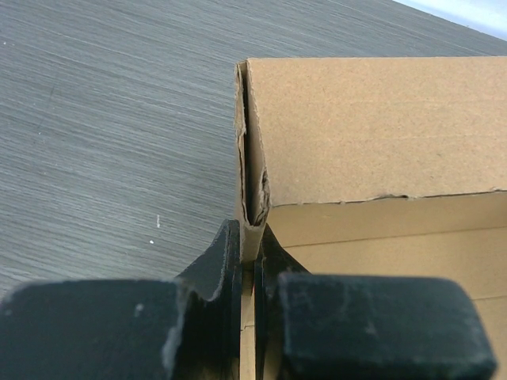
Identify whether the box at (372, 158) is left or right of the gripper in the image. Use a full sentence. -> With respect to the fingers, the box is located on the right.
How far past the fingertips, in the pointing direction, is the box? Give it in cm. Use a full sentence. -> In the pointing direction, the distance still to close between the jaws and the box is 0.7 centimetres.
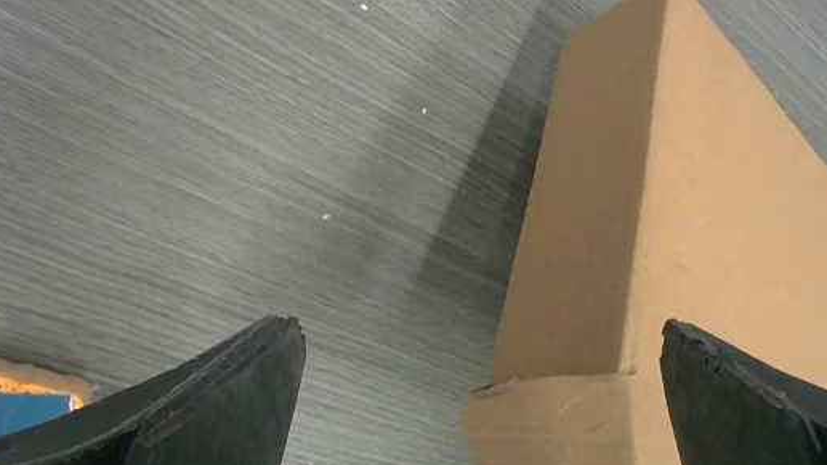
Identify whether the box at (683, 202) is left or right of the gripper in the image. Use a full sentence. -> With respect to the fingers, the box at (683, 202) is located on the right.
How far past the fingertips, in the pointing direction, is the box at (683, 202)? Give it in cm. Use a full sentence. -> In the pointing direction, the distance still to close between the jaws and the box at (683, 202) is 8.5 centimetres.
